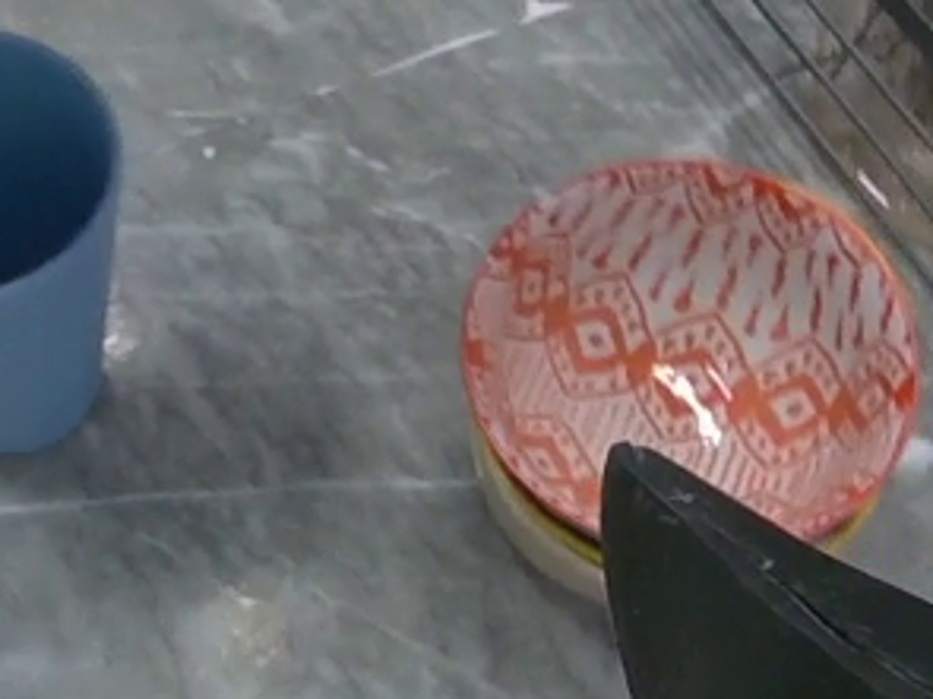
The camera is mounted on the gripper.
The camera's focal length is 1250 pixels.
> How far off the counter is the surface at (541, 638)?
Approximately 0.000 m
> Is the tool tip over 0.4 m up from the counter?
No
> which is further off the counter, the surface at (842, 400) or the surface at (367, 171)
The surface at (842, 400)
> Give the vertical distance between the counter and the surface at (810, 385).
Approximately 0.089 m
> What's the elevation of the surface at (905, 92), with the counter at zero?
Approximately 0.032 m
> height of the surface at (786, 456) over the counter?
Approximately 0.083 m
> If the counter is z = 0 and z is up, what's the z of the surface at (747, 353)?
Approximately 0.079 m
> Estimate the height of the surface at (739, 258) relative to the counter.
Approximately 0.095 m
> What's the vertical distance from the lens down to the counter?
Approximately 0.396 m
